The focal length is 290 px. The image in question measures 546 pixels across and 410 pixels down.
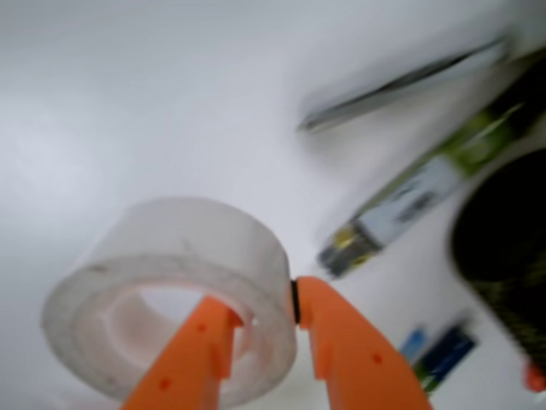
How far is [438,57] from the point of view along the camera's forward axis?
0.414ft

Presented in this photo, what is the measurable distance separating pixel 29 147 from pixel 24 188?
21 millimetres

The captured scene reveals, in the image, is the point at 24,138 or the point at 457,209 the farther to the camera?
the point at 457,209

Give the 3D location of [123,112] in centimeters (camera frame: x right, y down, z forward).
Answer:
(-6.6, -4.0, 12.0)

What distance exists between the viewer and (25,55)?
10.7cm

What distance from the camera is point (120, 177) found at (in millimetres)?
132

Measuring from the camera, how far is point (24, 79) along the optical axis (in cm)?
11.1

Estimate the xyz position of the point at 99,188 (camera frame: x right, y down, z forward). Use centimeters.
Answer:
(-8.4, -1.0, 13.4)

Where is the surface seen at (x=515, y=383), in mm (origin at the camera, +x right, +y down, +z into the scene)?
(210, 157, 258)

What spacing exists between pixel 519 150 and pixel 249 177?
0.138 m

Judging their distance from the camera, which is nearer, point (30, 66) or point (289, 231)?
point (30, 66)

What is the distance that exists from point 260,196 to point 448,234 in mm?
112

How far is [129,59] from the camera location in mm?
112

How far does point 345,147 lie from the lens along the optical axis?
13.8cm

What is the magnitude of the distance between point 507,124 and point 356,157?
6.5 centimetres

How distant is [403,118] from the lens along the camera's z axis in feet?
0.446

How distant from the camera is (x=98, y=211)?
0.457 ft

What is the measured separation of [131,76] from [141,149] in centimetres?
2.9

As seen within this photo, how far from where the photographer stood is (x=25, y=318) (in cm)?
16.2

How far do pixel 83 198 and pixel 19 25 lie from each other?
0.232 ft
